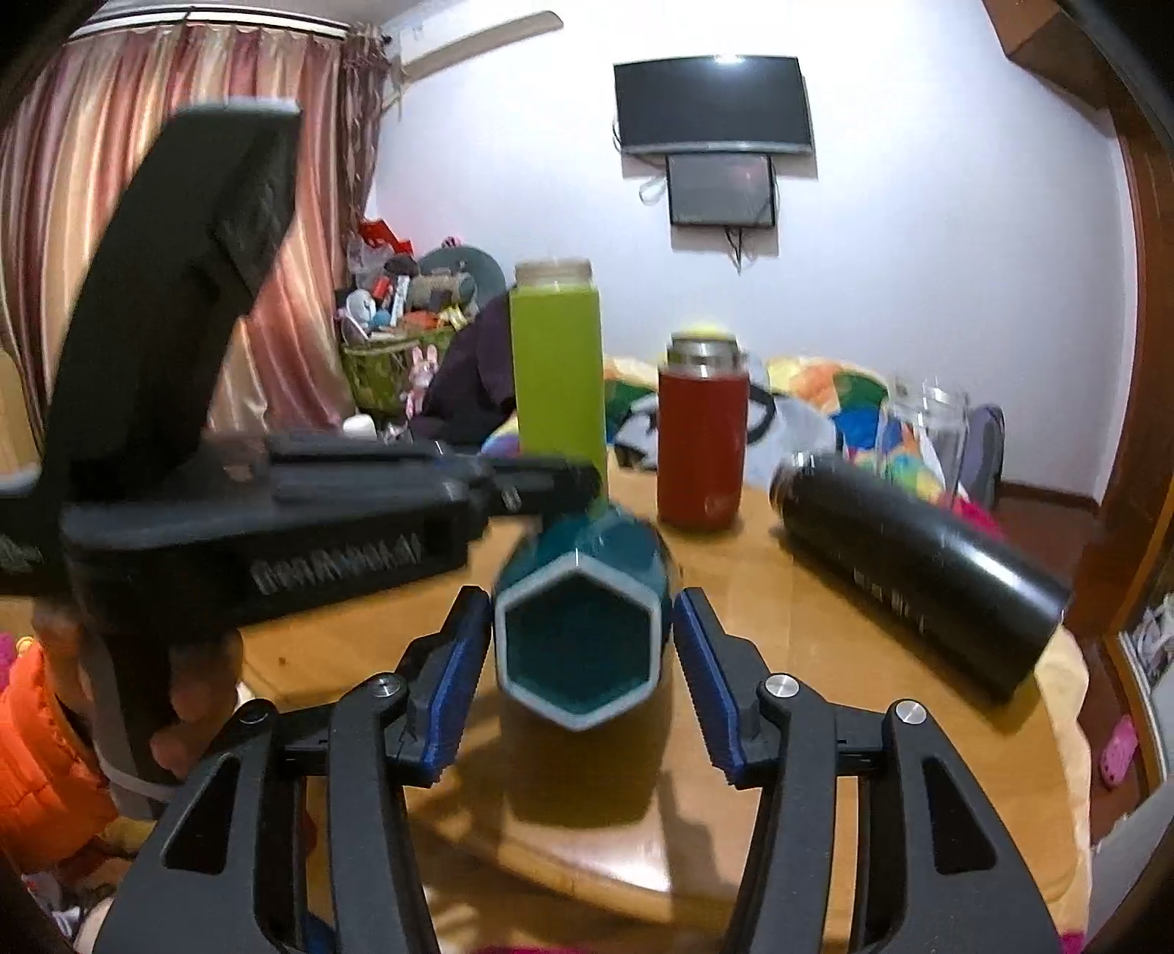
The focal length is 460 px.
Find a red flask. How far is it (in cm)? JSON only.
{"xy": [703, 376], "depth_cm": 26.1}
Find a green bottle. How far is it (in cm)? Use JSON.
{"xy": [556, 332], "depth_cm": 27.9}
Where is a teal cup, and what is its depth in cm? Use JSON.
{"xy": [585, 591], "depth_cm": 10.7}
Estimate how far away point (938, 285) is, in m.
1.175
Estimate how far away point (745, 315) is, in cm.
158.0
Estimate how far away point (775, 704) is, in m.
0.069
